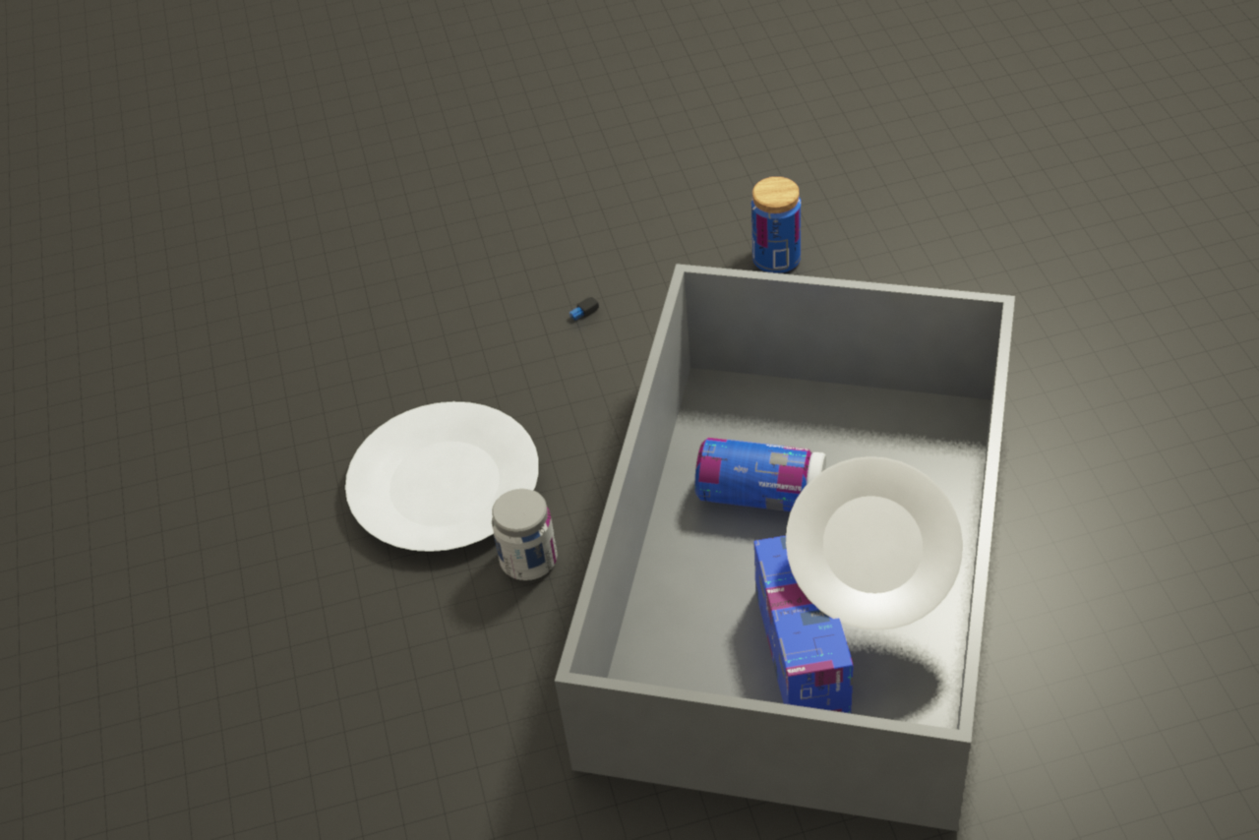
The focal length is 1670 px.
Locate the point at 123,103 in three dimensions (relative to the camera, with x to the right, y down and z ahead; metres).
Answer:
(-0.787, -0.492, 2.603)

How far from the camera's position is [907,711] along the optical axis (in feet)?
5.806

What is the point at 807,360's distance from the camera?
2.073m

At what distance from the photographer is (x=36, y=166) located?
8.245 ft

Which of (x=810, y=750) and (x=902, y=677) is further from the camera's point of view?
(x=902, y=677)

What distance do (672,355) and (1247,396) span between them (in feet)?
2.303

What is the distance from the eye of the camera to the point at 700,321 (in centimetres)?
206.2

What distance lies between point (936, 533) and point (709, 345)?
0.444m

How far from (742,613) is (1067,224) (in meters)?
0.773

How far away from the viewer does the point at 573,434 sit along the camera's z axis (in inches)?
81.57

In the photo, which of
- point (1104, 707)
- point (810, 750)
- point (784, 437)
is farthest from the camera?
point (784, 437)

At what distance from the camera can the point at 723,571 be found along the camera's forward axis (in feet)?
6.266

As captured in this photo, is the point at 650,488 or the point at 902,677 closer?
the point at 902,677

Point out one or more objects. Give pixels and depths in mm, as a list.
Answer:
- jar (523, 534): 1862 mm

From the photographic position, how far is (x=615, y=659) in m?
1.841

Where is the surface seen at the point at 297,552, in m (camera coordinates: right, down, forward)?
(-0.393, 0.157, 1.980)

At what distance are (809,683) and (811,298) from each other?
1.637 feet

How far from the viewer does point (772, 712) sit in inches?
62.52
